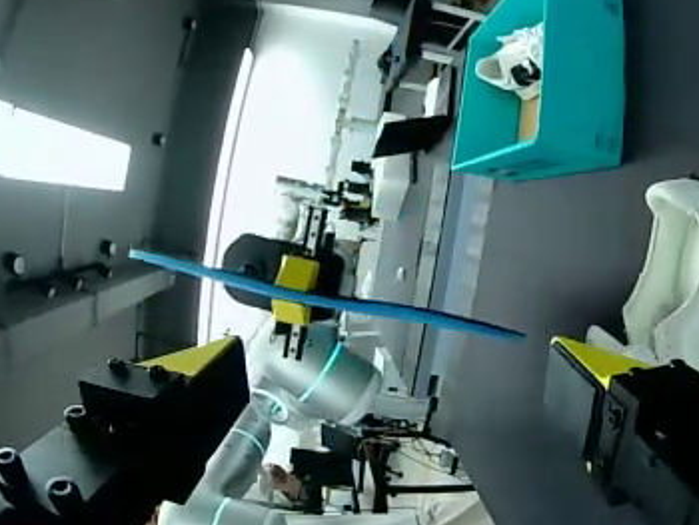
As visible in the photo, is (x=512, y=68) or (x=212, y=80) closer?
(x=512, y=68)

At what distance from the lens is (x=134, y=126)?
3.871m

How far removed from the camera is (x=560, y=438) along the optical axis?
1.740 ft

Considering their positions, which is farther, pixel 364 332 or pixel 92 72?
pixel 364 332

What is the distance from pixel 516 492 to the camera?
0.618m

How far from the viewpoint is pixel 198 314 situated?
501.5cm

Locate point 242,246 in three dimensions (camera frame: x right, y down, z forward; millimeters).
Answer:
(-100, -13, 386)

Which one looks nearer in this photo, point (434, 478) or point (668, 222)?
point (668, 222)

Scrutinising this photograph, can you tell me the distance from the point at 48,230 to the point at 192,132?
2401mm

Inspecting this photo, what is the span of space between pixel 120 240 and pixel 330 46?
3.290 m

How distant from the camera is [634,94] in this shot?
43.1cm

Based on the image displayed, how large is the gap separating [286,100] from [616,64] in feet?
15.145

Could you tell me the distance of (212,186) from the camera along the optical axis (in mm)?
4769

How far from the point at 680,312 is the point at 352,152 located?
4339mm

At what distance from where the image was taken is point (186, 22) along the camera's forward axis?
165.95 inches

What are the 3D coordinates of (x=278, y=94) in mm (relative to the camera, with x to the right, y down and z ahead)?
(-873, -1939, 4618)

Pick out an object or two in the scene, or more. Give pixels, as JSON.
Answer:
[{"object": "insole", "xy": [328, 300]}]

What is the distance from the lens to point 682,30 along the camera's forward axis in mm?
322
